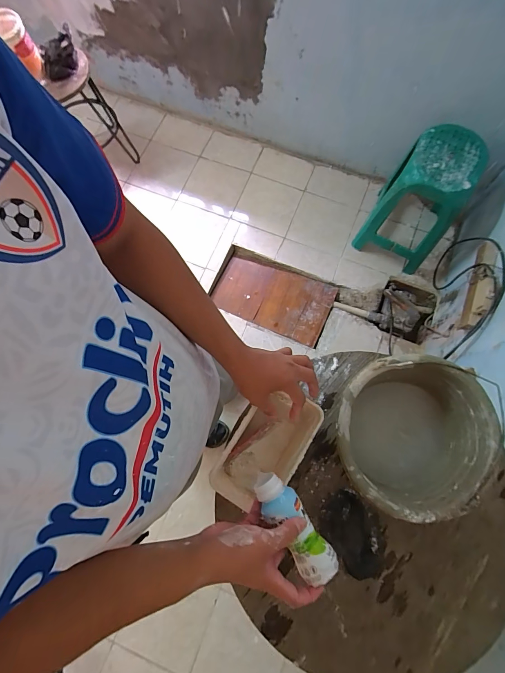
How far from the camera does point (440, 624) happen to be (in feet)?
1.908

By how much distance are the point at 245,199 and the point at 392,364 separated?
144.3cm

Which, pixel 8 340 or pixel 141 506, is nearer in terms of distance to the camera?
pixel 8 340

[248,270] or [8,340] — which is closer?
[8,340]

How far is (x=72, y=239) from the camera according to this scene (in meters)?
0.201

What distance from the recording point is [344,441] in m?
0.503

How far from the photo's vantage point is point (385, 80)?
4.289ft

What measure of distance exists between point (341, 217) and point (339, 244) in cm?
15.6

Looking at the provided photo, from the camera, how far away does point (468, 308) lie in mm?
1159

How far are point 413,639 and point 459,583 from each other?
5.12 inches

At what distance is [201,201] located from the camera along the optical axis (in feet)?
5.725

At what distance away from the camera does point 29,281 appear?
0.175 meters

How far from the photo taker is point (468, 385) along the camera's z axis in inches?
21.02

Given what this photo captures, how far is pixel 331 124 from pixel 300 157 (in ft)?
0.776

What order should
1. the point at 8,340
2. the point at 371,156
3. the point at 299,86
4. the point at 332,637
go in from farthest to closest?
the point at 371,156, the point at 299,86, the point at 332,637, the point at 8,340

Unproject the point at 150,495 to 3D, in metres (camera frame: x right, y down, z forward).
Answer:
(-0.095, 0.148, 0.296)

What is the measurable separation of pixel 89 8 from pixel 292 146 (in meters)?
1.180

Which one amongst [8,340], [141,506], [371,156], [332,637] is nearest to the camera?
[8,340]

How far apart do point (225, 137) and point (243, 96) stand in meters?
0.237

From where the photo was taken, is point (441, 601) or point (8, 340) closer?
point (8, 340)

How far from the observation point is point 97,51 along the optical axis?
174.8cm

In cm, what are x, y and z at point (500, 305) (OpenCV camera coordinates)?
(81.7, -10.2, 105.0)

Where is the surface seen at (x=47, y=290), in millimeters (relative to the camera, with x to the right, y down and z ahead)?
(-119, -27, 186)
